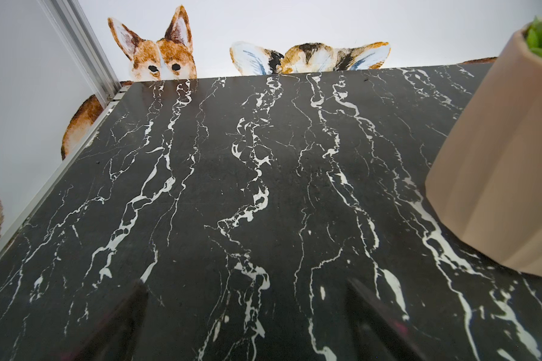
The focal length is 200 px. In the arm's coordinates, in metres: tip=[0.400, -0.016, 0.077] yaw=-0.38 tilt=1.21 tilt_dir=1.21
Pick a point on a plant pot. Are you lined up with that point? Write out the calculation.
Plant pot: at (484, 177)
Spot straight below the gripper: (251, 318)
Offset right in the image ~ 0.156 m
Offset up in the image ~ 0.060 m
Image right, in the arm's axes = (cos(yaw), sin(yaw)) = (cos(-0.38), sin(-0.38)) = (0.929, -0.371)
Image up, in the arm's axes = (-sin(yaw), cos(yaw)) = (0.371, 0.929)
Move = offset right * image right + offset up * image up = 0.156 * (0.929, -0.371) + 0.060 * (0.371, 0.929) = (0.167, -0.002) m
New position = tip + move = (0.400, -0.016) + (0.167, -0.002) = (0.567, -0.018) m
Length of the move = sqrt(0.167**2 + (-0.002)**2) = 0.167 m
Lined up (within 0.02 m)? 0.167 >= 0.02, so no
